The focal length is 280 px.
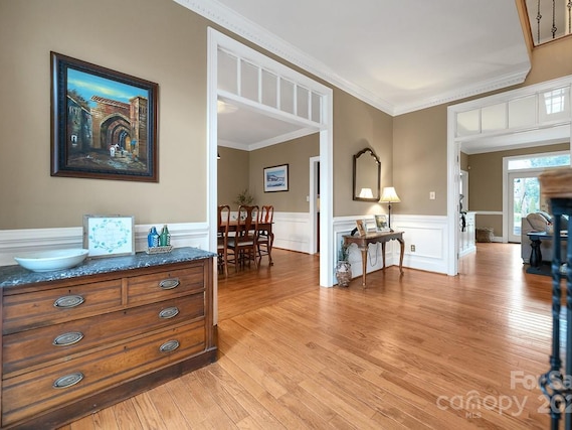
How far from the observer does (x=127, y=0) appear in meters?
1.99

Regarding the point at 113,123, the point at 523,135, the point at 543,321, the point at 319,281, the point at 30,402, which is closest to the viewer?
the point at 30,402

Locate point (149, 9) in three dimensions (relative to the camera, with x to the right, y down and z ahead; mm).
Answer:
(-1009, -1518, 2087)

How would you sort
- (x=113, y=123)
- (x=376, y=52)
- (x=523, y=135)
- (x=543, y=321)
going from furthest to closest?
1. (x=523, y=135)
2. (x=376, y=52)
3. (x=543, y=321)
4. (x=113, y=123)

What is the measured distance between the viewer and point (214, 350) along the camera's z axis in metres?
1.92

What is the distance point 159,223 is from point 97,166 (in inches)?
21.3

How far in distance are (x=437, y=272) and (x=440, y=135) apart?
2.08 m

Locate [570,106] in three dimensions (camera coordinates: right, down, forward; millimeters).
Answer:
(3342, -1273, 3183)

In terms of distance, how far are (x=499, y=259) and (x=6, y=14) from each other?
7.10 metres

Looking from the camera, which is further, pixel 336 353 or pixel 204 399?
pixel 336 353

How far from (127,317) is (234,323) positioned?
111 centimetres

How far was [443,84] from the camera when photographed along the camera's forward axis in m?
3.85

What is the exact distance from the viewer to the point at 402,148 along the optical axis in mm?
4640

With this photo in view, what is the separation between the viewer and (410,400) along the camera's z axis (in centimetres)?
152

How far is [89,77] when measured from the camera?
1822 mm

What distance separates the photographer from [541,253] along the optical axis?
454 centimetres

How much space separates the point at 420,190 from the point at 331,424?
387cm

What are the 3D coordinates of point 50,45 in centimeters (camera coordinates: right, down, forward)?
(-140, -101, 170)

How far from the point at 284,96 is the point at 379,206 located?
2.38 m

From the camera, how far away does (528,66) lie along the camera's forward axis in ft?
11.1

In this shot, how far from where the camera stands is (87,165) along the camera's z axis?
1.81 metres

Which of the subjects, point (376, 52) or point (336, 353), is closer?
point (336, 353)

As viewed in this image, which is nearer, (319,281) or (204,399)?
(204,399)
